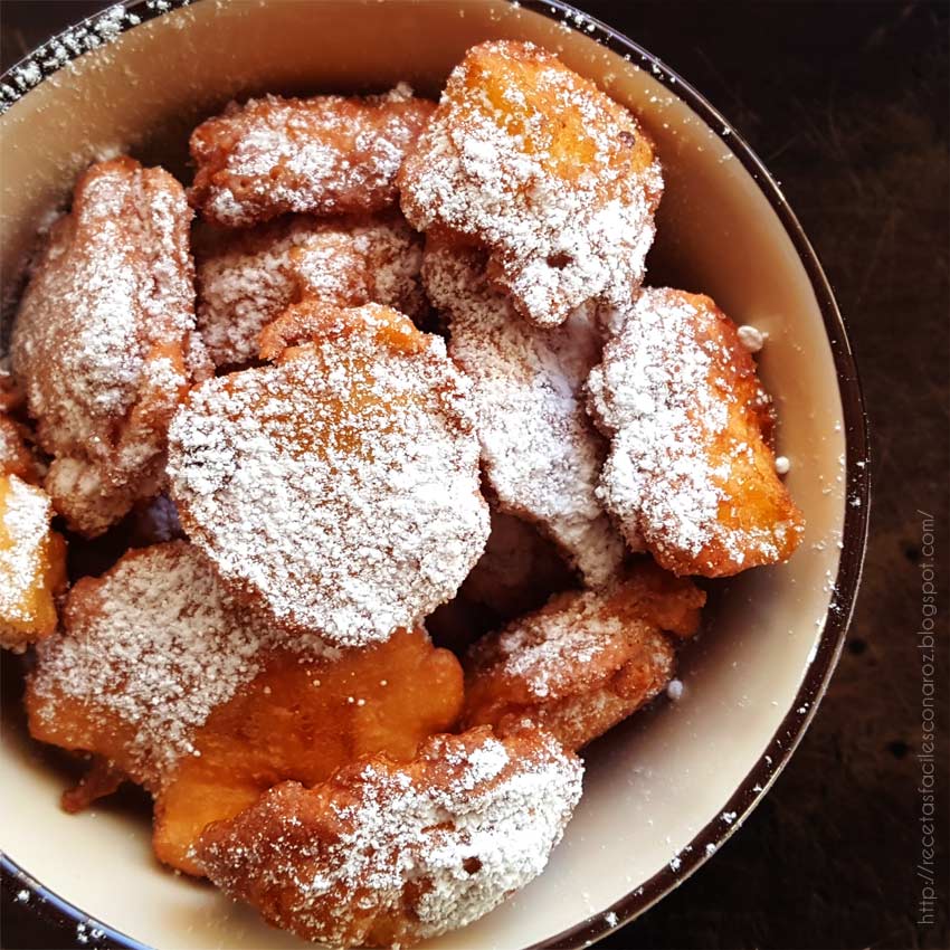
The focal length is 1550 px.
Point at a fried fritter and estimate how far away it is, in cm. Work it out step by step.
Pixel: (218, 695)
Opposite edges: (30, 678), (456, 715)
Size in the image = √((456 - 30)² + (715 - 678)²) = 428 px
Actual size ≈ 7.0 cm
Depth = focal length · actual size / size in the image = 1550 · 7.0 / 428 = 25.4 cm
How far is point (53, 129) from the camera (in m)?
0.260
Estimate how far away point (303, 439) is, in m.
0.244
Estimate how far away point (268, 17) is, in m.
0.258
